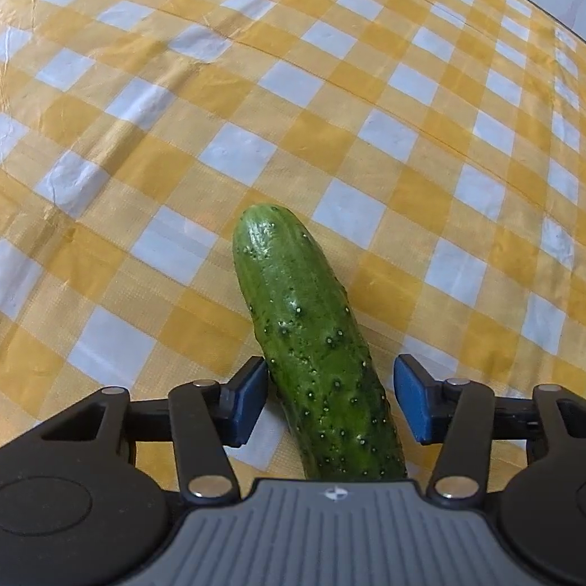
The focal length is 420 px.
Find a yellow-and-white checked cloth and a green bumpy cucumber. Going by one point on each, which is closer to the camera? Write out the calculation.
Yellow-and-white checked cloth: at (137, 68), depth ~ 20.2 cm
Green bumpy cucumber: at (315, 350), depth ~ 13.9 cm
Depths: 13.9 < 20.2
Closer: green bumpy cucumber
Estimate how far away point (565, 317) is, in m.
0.223
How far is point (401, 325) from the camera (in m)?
0.193
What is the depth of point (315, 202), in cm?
20.3
